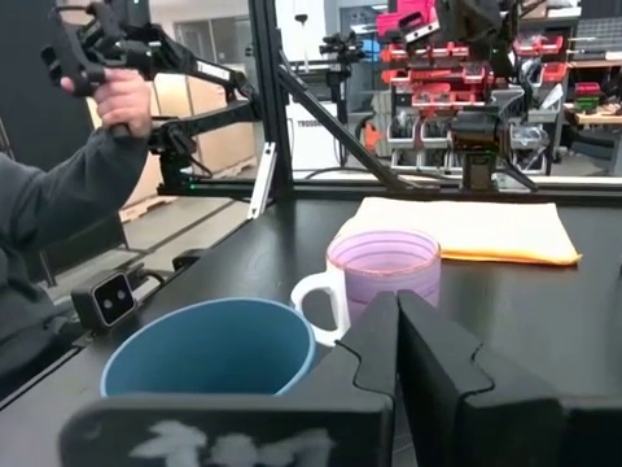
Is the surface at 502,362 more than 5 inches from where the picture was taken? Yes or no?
No

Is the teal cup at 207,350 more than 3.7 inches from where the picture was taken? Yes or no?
Yes

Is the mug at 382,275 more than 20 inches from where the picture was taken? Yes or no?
No

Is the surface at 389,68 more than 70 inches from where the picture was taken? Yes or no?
Yes

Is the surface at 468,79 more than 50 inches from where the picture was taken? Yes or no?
Yes

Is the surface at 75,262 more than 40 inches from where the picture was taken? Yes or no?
Yes

